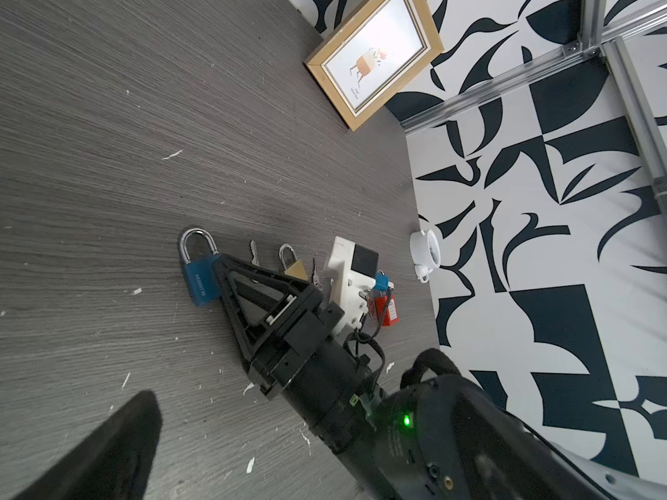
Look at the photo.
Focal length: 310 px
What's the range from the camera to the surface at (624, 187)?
Approx. 67.4 cm.
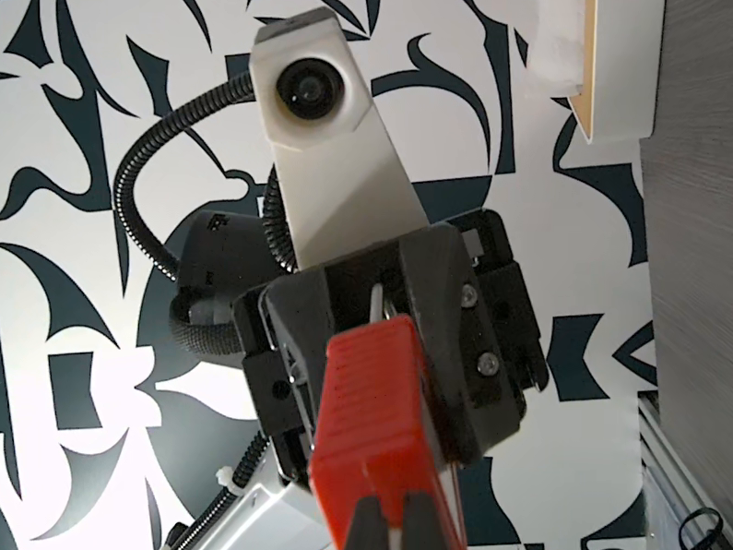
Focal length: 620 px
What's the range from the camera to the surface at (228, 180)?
Approx. 76.1 cm.
